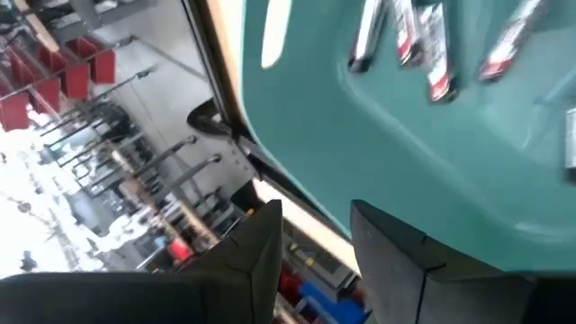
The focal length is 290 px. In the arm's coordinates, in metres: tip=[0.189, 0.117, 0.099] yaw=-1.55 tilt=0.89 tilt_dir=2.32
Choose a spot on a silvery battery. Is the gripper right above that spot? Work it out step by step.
Silvery battery: pixel (497, 64)
Where the gripper would land: (438, 90)
Gap right in the picture ~ 0.018 m
Gap up in the picture ~ 0.021 m
Picture right, in the arm's axes = (cos(yaw), sin(yaw)) = (cos(-1.55), sin(-1.55)) = (0.021, -1.000)
Picture up, in the arm's axes = (-sin(yaw), cos(yaw)) = (1.000, 0.021)
Move = gap right * picture right + gap up * picture up = 0.018 * (0.021, -1.000) + 0.021 * (1.000, 0.021) = (0.021, -0.018) m
Target = tip + move = (0.189, 0.117) + (0.021, -0.018) = (0.210, 0.099) m
Distance to move = sqrt(0.021**2 + (-0.018)**2) = 0.028 m
Lined up (within 0.02 m)? 0.028 >= 0.02, so no
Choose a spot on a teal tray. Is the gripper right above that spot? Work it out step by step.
Teal tray: pixel (453, 165)
Where the gripper would land: (438, 90)
Gap right in the picture ~ 0.026 m
Gap up in the picture ~ -0.049 m
Picture right, in the arm's axes = (cos(yaw), sin(yaw)) = (cos(-1.55), sin(-1.55)) = (0.021, -1.000)
Picture up, in the arm's axes = (-sin(yaw), cos(yaw)) = (1.000, 0.021)
Move = gap right * picture right + gap up * picture up = 0.026 * (0.021, -1.000) + (-0.049) * (1.000, 0.021) = (-0.048, -0.027) m
Target = tip + move = (0.189, 0.117) + (-0.048, -0.027) = (0.141, 0.090) m
Distance to move = sqrt((-0.048)**2 + (-0.027)**2) = 0.055 m
Lined up (within 0.02 m)? 0.055 >= 0.02, so no
